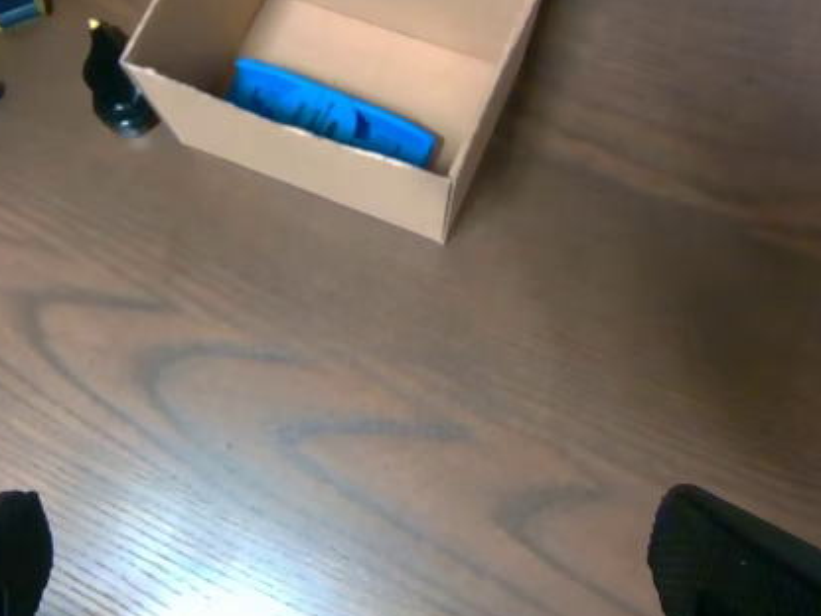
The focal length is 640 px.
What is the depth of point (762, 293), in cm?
37.7
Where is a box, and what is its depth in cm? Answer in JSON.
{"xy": [399, 24], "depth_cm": 43.1}
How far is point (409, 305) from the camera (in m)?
0.396
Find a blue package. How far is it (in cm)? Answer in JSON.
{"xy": [285, 97], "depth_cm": 41.4}
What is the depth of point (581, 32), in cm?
42.6
